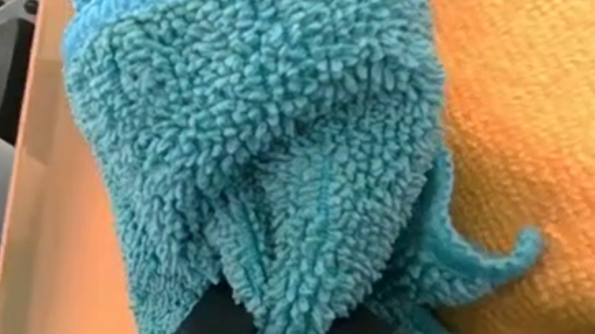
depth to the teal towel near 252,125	0.082 m
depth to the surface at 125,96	0.083 m
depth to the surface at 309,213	0.083 m
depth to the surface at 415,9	0.085 m
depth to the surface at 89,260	0.200 m
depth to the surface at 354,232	0.083 m
